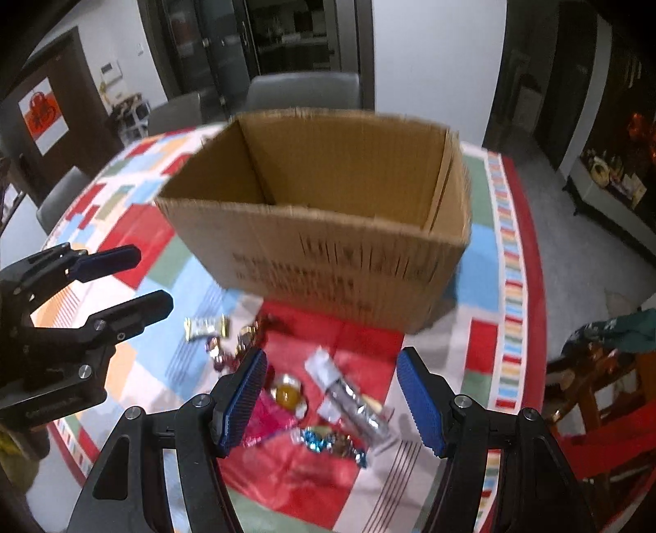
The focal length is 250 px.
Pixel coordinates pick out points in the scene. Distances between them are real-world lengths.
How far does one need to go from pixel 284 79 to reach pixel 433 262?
2.316ft

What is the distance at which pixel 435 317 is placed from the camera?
247 millimetres

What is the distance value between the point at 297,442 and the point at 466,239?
200mm

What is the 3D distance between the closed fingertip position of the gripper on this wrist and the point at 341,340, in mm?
118

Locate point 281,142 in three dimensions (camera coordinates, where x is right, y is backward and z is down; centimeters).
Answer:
(-5.6, -24.4, -15.4)

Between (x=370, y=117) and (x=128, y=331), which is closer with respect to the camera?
(x=128, y=331)

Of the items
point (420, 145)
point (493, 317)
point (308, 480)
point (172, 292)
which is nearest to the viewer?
point (308, 480)

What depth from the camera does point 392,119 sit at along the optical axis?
0.19m

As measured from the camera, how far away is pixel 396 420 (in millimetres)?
199

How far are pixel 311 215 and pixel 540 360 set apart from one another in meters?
0.28

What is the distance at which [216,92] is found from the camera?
128.4 cm

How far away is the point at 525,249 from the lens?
279 millimetres

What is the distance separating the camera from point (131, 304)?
99 mm

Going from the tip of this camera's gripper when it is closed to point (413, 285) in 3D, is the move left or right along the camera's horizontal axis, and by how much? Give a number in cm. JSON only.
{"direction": "right", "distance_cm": 5.0}

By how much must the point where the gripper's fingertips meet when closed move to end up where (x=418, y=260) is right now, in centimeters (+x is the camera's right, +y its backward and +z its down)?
(4.6, -0.1, -4.8)

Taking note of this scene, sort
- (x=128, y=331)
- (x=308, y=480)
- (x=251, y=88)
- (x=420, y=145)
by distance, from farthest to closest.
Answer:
(x=251, y=88) → (x=420, y=145) → (x=308, y=480) → (x=128, y=331)

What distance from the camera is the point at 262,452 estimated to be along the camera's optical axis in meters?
0.19

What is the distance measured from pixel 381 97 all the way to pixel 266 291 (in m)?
1.26

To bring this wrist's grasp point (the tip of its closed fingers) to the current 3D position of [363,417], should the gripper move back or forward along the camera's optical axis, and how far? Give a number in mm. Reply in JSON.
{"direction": "forward", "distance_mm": 52}

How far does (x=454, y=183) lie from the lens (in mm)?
162

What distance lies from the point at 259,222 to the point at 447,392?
131 millimetres

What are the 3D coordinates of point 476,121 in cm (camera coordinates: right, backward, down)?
(71.9, -91.8, -79.9)

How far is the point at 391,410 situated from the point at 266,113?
319mm

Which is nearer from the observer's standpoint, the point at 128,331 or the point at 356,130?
the point at 128,331

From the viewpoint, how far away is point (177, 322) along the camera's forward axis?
10.53 inches

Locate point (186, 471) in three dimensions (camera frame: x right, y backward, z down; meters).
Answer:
(-0.037, -0.043, 0.048)

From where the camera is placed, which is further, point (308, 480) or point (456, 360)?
point (456, 360)
